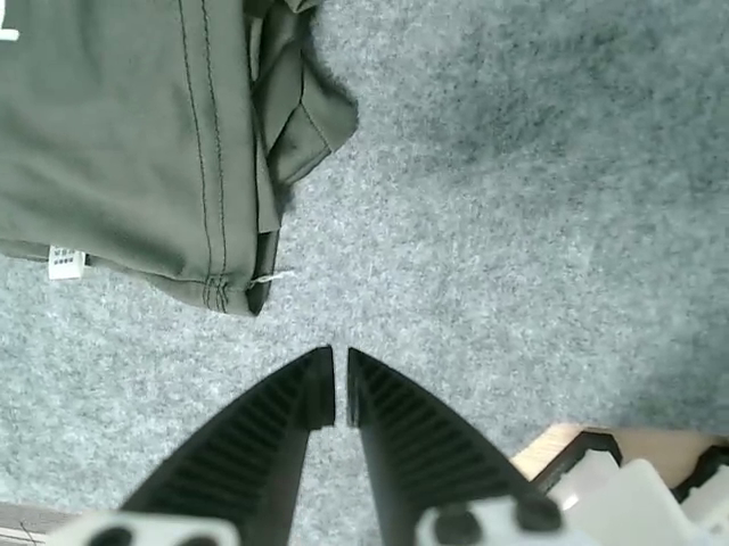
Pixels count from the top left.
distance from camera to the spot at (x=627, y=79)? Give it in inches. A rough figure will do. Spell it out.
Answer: seven inches
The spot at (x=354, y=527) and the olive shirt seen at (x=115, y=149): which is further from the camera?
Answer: the spot at (x=354, y=527)
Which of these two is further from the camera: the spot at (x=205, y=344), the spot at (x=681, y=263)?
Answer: the spot at (x=205, y=344)
